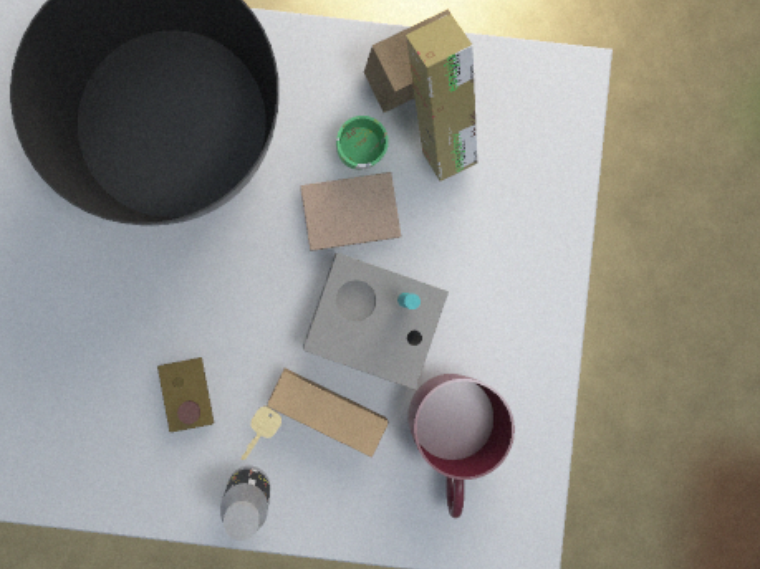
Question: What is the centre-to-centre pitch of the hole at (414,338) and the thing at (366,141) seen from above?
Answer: 192 mm

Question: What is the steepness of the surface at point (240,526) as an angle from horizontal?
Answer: 0°

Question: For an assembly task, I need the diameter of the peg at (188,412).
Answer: 22 mm

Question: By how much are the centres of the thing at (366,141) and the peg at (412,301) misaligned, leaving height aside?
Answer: 155 mm

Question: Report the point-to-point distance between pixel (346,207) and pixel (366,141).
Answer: 71 mm

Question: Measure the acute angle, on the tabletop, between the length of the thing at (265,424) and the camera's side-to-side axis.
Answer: 57°

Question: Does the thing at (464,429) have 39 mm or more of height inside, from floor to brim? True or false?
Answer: true

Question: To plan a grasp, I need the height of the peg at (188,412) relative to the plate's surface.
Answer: 8 mm

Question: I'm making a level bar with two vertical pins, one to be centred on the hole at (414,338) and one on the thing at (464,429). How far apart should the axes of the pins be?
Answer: 92 mm

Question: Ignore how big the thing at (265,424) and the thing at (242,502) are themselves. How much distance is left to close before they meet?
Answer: 6 mm

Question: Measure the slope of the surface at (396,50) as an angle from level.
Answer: 0°

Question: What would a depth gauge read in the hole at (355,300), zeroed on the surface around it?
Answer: 9 mm

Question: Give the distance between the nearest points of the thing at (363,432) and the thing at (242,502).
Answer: 62 mm

